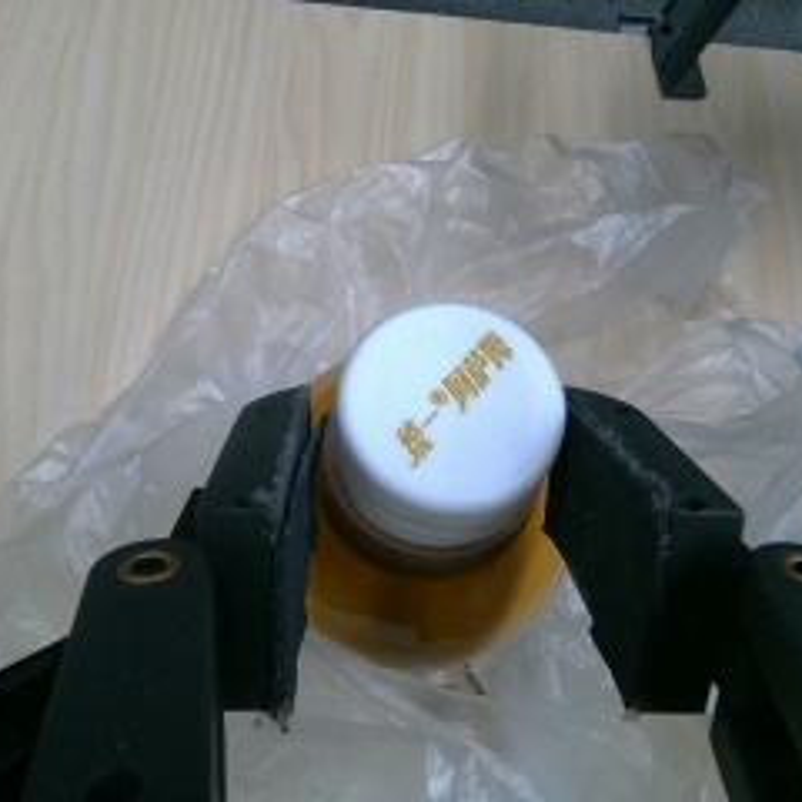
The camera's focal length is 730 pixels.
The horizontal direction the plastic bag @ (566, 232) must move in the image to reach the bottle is left.
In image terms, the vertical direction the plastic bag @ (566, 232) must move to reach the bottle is down.
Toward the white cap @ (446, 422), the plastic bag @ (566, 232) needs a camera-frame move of 2.5 inches to the left, 2.6 inches down and 7.5 inches back.
